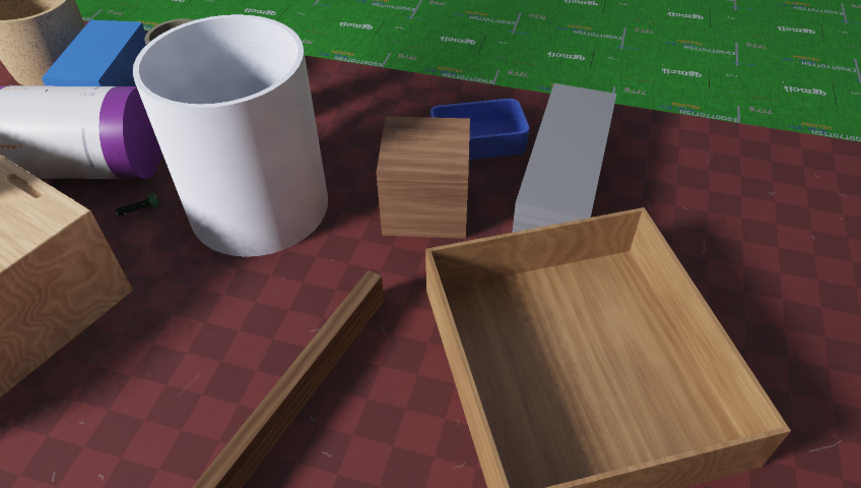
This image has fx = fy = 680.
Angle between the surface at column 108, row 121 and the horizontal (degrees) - 38°
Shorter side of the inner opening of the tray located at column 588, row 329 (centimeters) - 12.5 centimeters
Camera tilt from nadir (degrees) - 42°
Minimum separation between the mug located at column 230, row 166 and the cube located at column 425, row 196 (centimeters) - 3.8 centimeters
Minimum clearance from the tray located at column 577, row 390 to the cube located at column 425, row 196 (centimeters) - 3.5 centimeters
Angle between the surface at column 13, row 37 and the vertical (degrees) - 1°
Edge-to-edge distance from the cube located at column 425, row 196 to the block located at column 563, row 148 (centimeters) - 2.8 centimeters
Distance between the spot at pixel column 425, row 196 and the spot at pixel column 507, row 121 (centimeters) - 13.3 centimeters
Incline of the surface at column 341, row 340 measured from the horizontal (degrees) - 90°
